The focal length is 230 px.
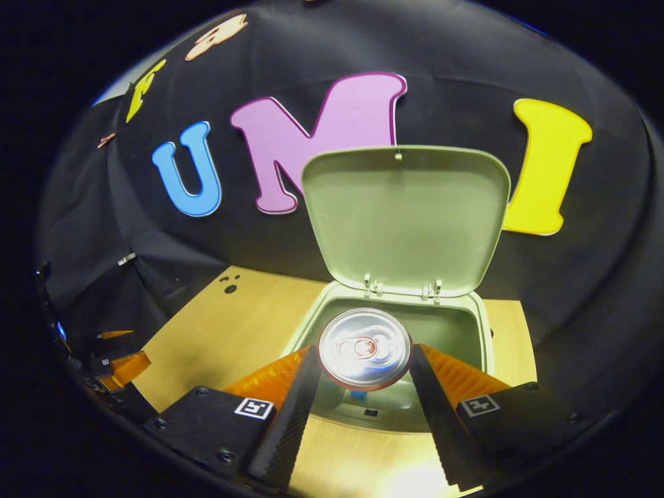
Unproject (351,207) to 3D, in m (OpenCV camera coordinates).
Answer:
(0.018, -0.045, 0.213)

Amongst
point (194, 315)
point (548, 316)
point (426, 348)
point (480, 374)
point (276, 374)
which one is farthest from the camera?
point (194, 315)

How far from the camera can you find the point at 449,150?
0.136 metres

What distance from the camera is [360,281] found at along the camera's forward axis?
288mm

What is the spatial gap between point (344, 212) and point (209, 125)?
0.457 metres

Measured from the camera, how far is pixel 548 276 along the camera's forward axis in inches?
13.47

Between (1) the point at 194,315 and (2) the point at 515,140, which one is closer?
(2) the point at 515,140

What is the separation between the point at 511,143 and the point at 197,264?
115.6 centimetres

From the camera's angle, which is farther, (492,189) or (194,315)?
(194,315)

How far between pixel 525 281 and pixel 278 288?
743 mm

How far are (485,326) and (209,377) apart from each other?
0.596 m

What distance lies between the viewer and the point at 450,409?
5.9cm

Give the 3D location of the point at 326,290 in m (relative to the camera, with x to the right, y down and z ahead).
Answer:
(-0.008, 0.062, 0.291)

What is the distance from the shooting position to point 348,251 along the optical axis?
25.7 centimetres

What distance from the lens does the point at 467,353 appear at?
0.665 feet

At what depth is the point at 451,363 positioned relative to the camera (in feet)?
0.333

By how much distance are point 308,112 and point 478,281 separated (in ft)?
1.278

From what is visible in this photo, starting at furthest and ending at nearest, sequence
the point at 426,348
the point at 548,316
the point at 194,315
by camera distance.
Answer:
the point at 194,315 → the point at 548,316 → the point at 426,348

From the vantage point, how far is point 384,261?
0.815 feet

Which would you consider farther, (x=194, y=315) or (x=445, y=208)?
(x=194, y=315)

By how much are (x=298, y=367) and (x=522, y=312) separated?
640mm

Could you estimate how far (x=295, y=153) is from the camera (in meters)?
0.387

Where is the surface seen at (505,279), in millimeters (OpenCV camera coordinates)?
(408, 81, 417)
